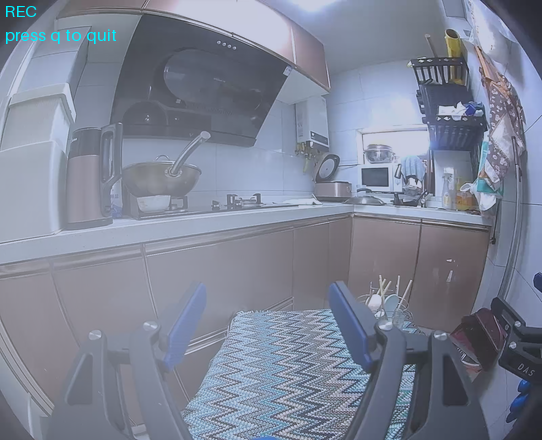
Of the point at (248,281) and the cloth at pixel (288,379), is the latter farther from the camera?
Nope.
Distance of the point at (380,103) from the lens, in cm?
Approx. 141.9 centimeters.
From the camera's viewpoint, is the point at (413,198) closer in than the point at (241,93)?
Nope.
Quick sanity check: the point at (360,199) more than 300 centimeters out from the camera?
Nope.
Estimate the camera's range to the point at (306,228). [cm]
Approx. 89.0 centimeters.
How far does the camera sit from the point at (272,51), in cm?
Approx. 82.0 centimeters.
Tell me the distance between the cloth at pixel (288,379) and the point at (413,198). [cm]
Approx. 152.4 centimeters.
